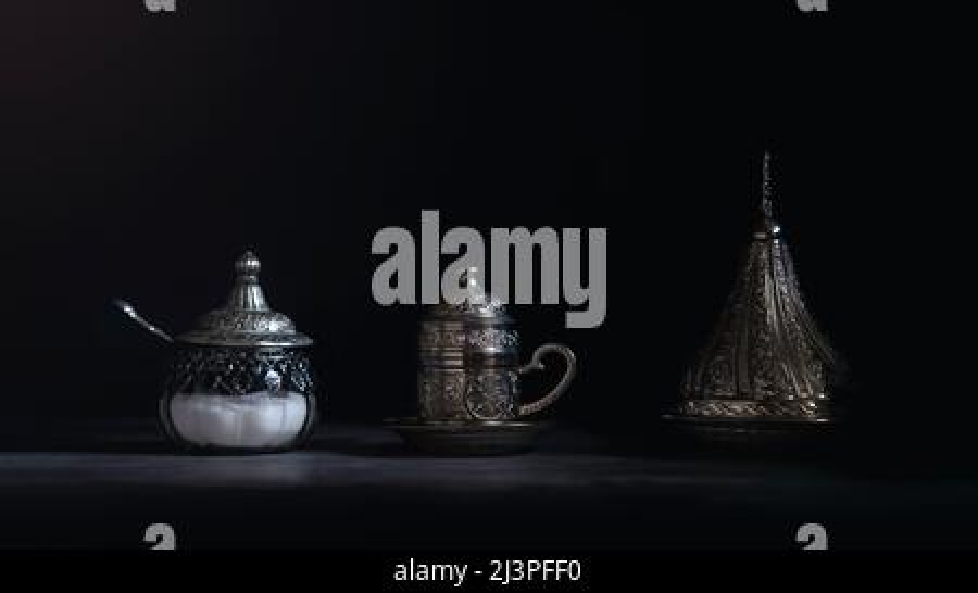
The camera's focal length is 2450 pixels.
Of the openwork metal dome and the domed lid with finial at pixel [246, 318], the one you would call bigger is the openwork metal dome.
